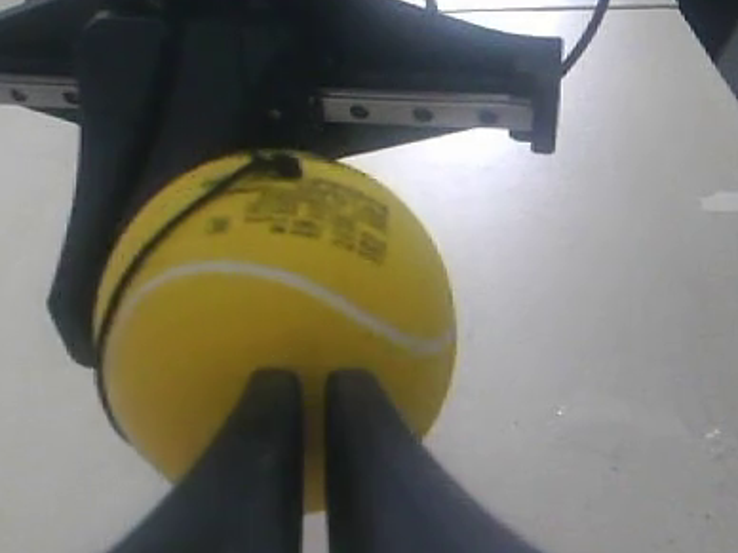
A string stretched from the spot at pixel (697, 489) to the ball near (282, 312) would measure 31 cm.
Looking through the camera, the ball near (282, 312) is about 12 cm away.
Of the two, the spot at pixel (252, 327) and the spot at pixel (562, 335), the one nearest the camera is the spot at pixel (252, 327).
